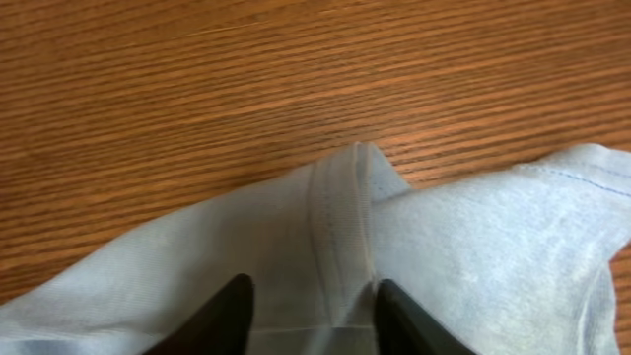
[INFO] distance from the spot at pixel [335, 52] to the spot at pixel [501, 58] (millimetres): 66
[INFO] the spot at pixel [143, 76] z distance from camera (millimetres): 130
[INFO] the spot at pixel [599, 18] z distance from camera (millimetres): 129
